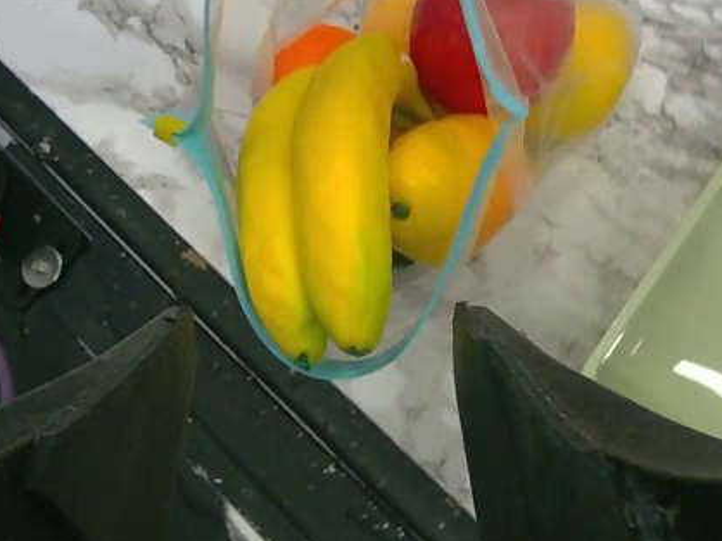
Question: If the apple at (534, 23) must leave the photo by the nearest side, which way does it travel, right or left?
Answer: Right

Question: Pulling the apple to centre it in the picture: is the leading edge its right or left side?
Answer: Left

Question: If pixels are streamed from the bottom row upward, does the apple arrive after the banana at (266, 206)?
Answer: Yes

